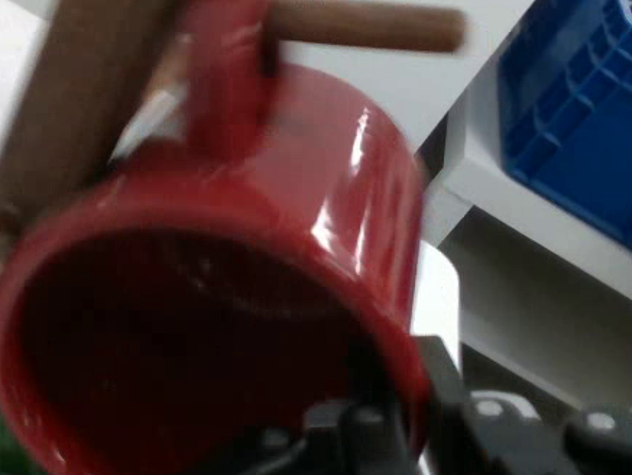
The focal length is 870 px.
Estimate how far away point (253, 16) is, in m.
0.170
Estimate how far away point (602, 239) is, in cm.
111.8
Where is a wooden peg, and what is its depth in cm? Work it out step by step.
Position in the image: (366, 22)
Edges: (271, 15), (467, 34)
Size in pixels = √((467 − 271)² + (34 − 15)²) = 197 px
Real size ≈ 3.7 cm
Distance from the camera = focal length × real size / size in pixels = 870 × 3.7 / 197 = 16.3 cm
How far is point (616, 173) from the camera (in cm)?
108.5
